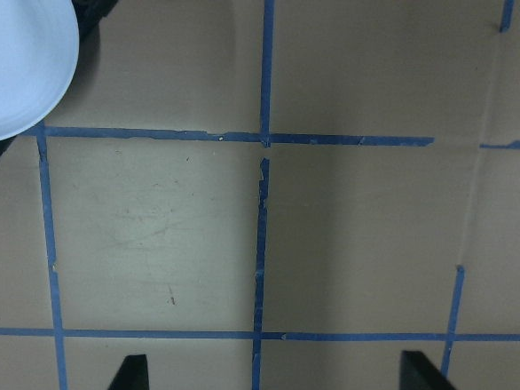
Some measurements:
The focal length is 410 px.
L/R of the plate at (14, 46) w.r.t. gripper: Left
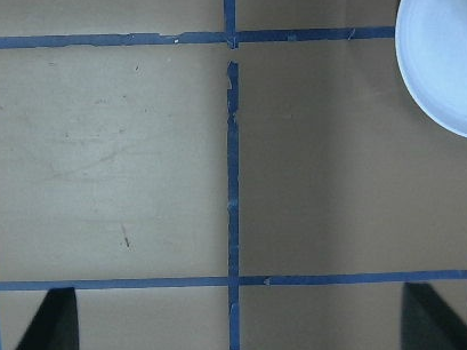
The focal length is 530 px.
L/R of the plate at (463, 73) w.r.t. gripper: Right
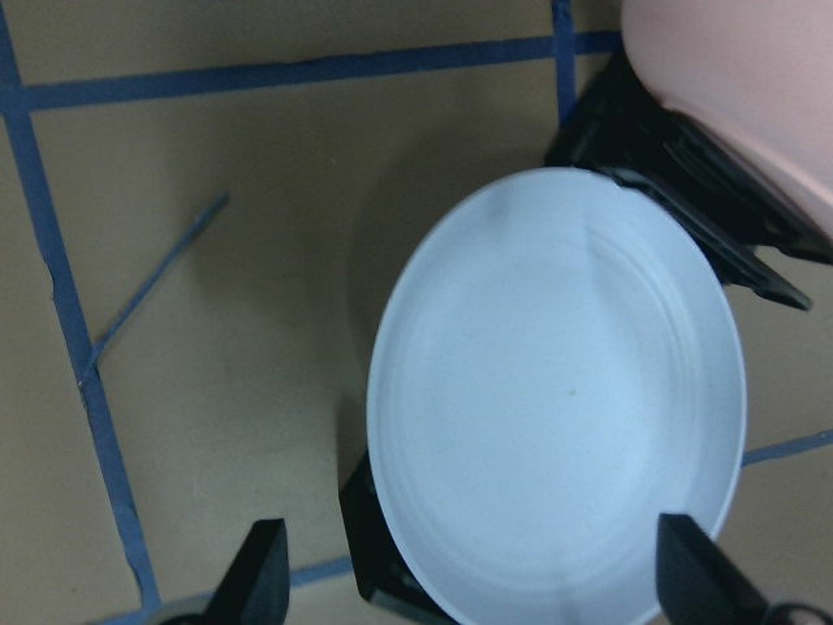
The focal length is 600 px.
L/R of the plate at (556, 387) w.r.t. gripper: Right
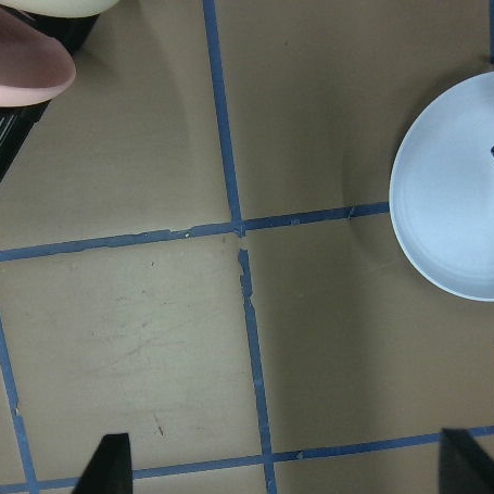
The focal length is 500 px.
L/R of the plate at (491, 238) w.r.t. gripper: Right
